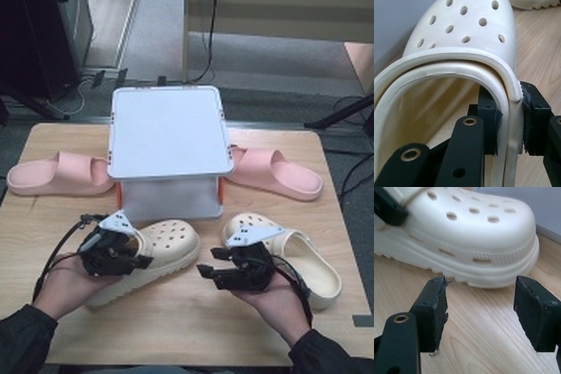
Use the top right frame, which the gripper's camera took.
Q1. How far is pixel column 534, row 135 away from the cream clog near column 468, row 43?
A1. approx. 62 millimeters

Q2. Depth check: is the cream clog near column 468, row 43 in front of pixel column 534, row 135 from the camera's point of view?
A2. nope

Q3. camera to pixel column 438, row 96 distance pls
A3. approx. 183 millimeters

Q4. For this image, determine the depth of pixel column 471, row 130.
A4. approx. 68 millimeters

Q5. Pixel column 472, row 135 closer than 140 millimeters to the lens?
A5. yep

Q6. Tell me the distance between the camera and pixel column 534, row 104.
A6. approx. 77 millimeters

Q7. What's the distance to pixel column 520, row 125 from the camera position?
A7. approx. 83 millimeters

